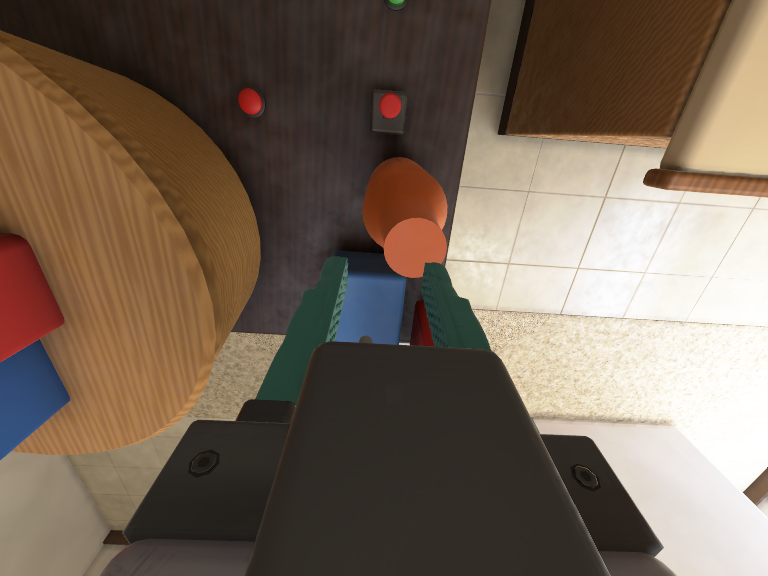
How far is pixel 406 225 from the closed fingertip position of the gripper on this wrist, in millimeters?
108

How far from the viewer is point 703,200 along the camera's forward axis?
4.715 ft

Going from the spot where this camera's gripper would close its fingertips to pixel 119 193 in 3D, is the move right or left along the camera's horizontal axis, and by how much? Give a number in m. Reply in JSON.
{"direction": "left", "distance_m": 0.249}

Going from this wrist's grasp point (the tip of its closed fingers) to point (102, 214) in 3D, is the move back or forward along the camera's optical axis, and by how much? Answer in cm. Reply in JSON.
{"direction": "forward", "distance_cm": 13.0}

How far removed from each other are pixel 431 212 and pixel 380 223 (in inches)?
2.28

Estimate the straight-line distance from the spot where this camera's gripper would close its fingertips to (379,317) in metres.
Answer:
0.389

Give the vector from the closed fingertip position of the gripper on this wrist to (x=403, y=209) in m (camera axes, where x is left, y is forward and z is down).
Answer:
(-0.018, 0.128, -0.068)

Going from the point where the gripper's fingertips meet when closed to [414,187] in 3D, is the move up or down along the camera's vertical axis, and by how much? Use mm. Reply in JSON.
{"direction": "up", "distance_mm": 107}

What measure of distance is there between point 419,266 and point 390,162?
0.841 feet

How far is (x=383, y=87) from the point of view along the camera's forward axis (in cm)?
48.9

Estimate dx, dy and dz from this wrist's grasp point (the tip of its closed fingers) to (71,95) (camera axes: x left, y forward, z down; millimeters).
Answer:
(294, 121, -173)

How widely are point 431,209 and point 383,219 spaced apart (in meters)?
0.051

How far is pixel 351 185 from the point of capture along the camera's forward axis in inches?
21.88

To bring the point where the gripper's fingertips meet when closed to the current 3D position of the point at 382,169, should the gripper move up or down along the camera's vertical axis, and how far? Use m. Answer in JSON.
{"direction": "up", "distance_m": 0.158}

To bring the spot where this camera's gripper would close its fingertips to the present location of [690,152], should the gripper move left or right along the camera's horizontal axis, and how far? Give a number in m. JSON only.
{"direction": "right", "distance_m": 0.490}

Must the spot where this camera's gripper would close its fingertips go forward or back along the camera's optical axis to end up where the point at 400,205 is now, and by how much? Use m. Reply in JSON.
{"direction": "forward", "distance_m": 0.140}

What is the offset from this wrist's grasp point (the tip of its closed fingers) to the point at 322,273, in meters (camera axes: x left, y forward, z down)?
(0.030, -0.023, 0.001)

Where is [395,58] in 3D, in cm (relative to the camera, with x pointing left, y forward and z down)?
(-1.8, 47.2, -35.2)

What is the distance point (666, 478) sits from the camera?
5.634 ft

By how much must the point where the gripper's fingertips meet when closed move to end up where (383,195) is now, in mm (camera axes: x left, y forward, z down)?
(1, 190, -100)
